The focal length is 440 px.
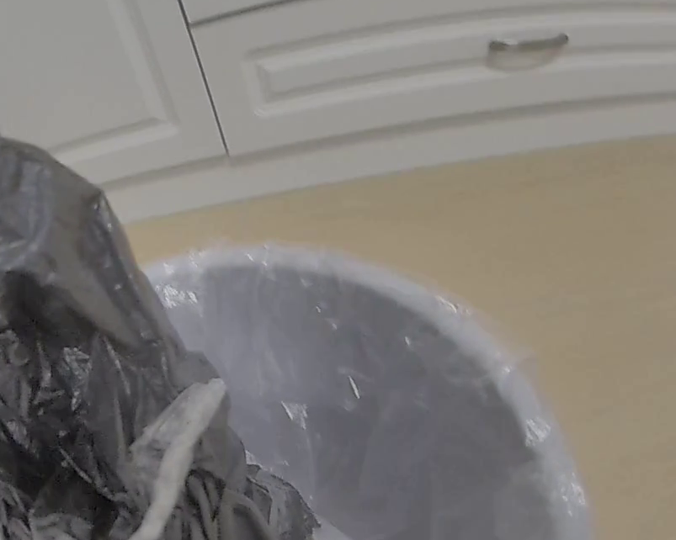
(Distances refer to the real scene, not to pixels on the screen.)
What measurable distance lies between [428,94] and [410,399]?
473 millimetres

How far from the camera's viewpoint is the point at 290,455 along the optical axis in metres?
0.230

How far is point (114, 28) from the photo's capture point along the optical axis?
0.412m

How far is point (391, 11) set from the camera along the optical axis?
0.467 m

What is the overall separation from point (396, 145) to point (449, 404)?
49.8cm

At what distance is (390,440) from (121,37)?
48.9cm

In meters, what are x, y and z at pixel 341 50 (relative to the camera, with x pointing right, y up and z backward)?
(0.015, 0.255, -0.491)

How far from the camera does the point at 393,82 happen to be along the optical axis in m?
0.533

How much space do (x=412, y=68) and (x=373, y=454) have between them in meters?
0.467

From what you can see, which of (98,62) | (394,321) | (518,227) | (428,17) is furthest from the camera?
(518,227)

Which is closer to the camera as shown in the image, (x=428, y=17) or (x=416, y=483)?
(x=416, y=483)

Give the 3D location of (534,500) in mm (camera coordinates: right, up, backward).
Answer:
(60, -65, -120)

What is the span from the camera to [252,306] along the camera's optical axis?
0.612 ft

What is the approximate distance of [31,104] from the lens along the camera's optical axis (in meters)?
0.444

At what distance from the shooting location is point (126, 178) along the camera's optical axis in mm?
560

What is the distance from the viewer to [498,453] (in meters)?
0.137

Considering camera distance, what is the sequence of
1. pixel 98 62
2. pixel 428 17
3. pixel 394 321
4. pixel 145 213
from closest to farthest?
pixel 394 321 → pixel 98 62 → pixel 428 17 → pixel 145 213

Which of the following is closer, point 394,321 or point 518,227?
point 394,321

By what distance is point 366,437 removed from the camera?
0.201 meters

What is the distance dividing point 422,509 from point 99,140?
55.3 cm

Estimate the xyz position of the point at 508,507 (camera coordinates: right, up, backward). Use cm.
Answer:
(5.7, -7.2, -12.9)

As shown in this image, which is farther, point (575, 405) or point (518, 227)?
point (518, 227)
